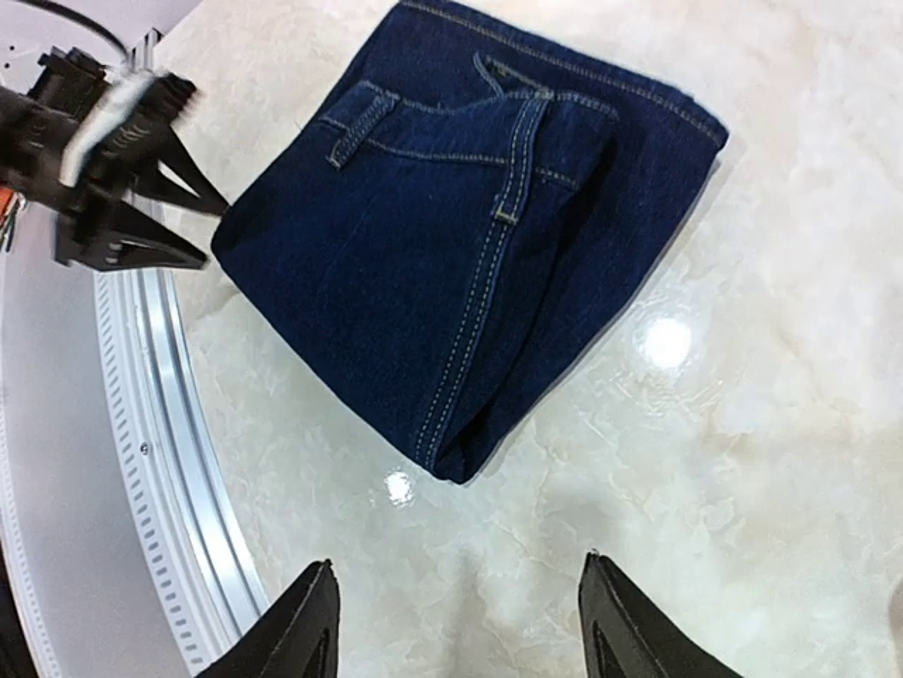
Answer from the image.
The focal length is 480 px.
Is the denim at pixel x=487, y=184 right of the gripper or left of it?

Right

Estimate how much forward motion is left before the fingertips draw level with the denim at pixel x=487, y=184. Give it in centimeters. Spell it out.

Fifteen centimetres

